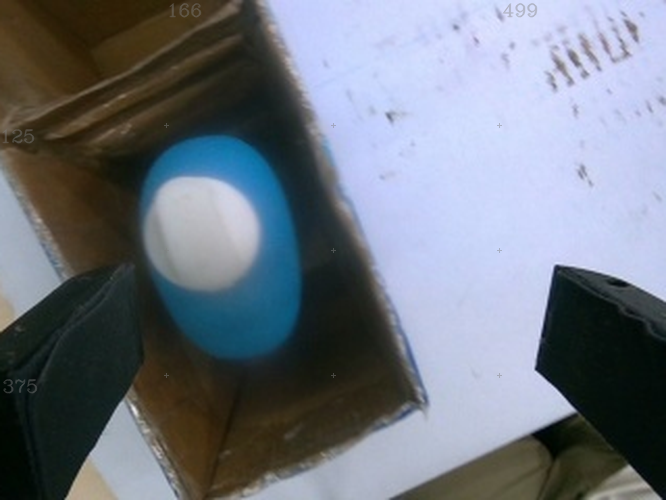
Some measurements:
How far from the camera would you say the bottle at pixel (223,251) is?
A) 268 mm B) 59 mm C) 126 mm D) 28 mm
C)
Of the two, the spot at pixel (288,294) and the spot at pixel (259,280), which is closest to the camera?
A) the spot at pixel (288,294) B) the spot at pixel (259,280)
B)
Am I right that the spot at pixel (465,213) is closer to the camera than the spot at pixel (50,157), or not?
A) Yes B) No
B)
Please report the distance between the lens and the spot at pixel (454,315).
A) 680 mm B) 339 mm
B)
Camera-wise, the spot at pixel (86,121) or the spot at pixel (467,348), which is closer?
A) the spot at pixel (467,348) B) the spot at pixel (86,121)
B)
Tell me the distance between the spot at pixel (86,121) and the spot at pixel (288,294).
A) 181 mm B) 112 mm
B)
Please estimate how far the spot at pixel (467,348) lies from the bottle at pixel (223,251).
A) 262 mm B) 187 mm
A)
